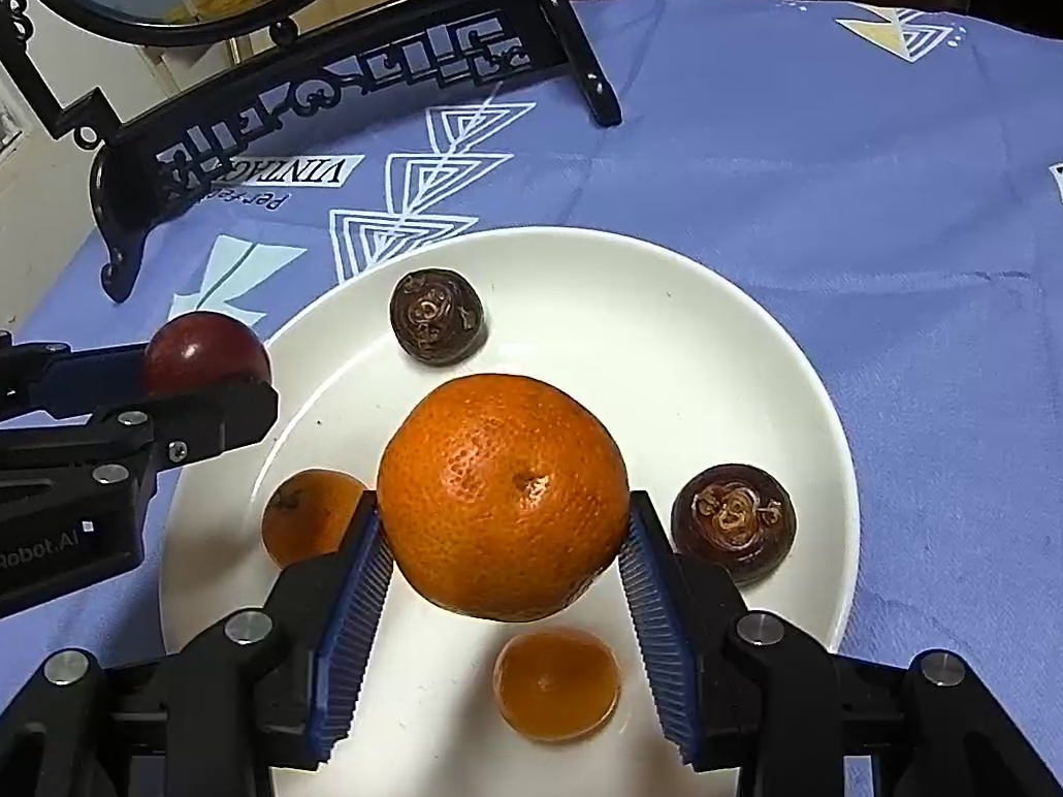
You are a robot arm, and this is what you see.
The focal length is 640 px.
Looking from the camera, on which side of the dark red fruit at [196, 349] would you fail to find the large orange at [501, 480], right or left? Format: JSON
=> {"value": "left"}
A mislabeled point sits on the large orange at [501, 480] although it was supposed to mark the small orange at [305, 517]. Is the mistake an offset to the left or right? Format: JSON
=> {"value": "right"}
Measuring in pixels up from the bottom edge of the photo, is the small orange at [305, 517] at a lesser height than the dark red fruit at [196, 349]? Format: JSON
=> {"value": "yes"}
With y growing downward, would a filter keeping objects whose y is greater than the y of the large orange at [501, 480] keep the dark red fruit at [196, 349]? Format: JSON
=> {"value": "no"}
